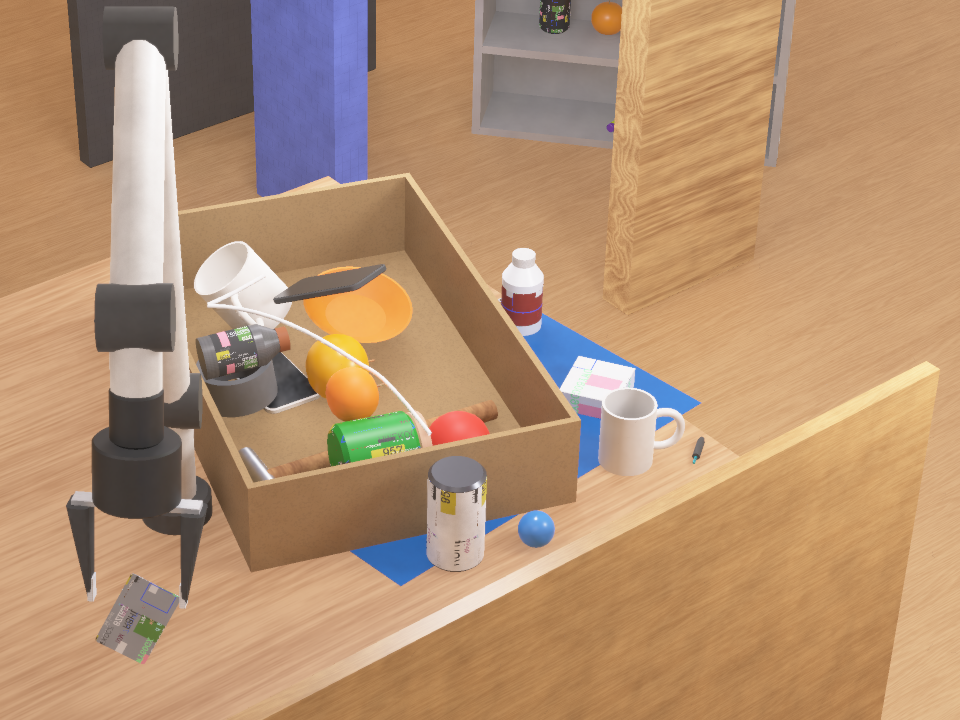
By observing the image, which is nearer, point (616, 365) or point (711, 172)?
point (616, 365)

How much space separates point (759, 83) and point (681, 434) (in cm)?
146.8

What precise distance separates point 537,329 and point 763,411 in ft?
3.328

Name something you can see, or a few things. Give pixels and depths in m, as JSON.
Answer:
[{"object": "bottle", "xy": [240, 349], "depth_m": 2.818}, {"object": "plate", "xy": [363, 310], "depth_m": 3.006}]

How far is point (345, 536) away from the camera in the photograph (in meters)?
2.658

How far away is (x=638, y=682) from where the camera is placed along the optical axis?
2.426 meters

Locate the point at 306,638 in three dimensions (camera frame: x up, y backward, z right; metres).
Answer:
(-0.305, -2.547, -0.190)

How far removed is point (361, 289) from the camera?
119.20 inches

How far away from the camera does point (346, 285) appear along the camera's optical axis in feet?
9.424

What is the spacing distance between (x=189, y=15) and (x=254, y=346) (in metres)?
1.887

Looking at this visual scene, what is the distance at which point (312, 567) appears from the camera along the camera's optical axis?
264.6 cm

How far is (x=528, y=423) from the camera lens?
9.327 ft

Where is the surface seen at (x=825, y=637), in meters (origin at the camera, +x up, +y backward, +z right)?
(-0.315, -2.639, 0.392)

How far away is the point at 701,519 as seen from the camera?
92.88 inches

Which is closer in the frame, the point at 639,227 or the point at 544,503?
the point at 544,503

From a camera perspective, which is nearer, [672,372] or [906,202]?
[672,372]

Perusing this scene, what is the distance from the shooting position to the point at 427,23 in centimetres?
514.9

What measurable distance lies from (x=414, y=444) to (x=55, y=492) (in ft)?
1.411
